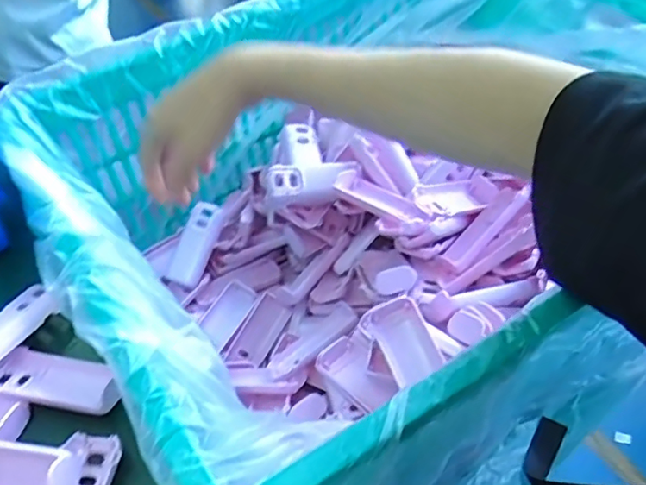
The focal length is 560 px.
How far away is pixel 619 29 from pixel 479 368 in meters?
0.481

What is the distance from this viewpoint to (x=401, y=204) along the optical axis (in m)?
0.590

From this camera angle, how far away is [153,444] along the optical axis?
0.316 metres

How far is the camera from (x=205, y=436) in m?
0.324

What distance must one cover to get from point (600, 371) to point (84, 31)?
1044mm

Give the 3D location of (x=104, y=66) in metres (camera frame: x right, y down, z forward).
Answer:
(-0.211, -0.167, 0.569)

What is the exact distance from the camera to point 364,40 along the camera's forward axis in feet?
2.329

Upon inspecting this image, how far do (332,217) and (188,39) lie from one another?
0.789ft

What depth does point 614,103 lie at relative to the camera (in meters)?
0.315

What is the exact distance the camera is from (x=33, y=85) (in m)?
0.543

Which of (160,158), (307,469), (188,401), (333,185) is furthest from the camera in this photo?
(333,185)

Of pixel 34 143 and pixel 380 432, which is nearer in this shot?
pixel 380 432

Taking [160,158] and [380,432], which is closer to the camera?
[380,432]

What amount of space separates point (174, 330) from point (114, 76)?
11.58 inches

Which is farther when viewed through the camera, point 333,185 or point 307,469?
point 333,185

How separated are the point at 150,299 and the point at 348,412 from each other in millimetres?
210

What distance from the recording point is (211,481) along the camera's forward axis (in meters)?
0.301

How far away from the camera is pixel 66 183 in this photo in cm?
48.8

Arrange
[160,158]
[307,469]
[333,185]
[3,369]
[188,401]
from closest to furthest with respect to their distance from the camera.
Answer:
[307,469]
[188,401]
[3,369]
[160,158]
[333,185]

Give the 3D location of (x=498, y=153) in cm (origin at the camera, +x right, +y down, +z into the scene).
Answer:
(11.6, -5.7, 38.3)

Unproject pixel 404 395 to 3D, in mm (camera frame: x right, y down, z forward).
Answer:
(49, 93, 330)

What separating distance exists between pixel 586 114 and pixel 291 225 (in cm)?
36.2

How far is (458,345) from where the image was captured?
473mm
